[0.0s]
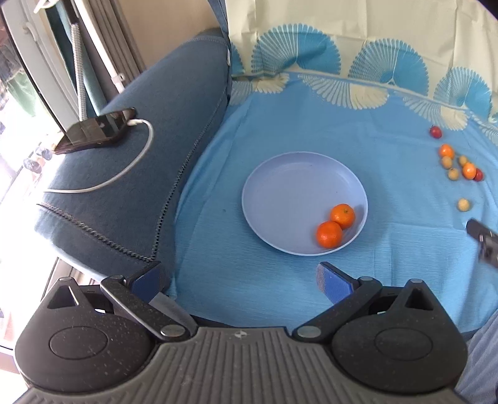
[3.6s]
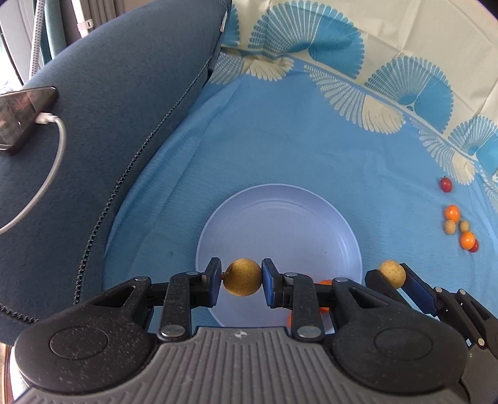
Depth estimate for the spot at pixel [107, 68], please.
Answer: About 19.4 cm.
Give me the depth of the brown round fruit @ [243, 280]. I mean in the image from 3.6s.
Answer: About 12.9 cm.
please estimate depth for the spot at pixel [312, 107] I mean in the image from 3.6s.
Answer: About 39.1 cm.
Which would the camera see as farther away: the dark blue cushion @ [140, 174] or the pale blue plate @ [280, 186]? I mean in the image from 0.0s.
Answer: The pale blue plate.
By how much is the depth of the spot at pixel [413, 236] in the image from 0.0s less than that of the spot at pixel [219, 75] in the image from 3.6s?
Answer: 12.5 cm.
